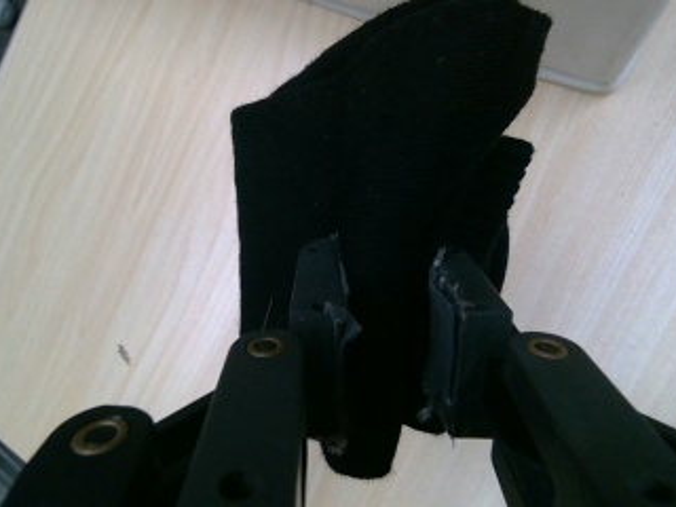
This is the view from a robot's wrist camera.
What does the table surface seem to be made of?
Light wood or wood-look laminate

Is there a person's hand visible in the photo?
No, there is no hand in view.

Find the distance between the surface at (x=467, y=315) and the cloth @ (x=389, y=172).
3.0 cm

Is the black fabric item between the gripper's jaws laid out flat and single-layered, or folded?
Folded

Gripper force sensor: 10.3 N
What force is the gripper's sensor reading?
The gripper force sensor reads 10.3 N.

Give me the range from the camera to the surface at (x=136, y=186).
31.9 cm

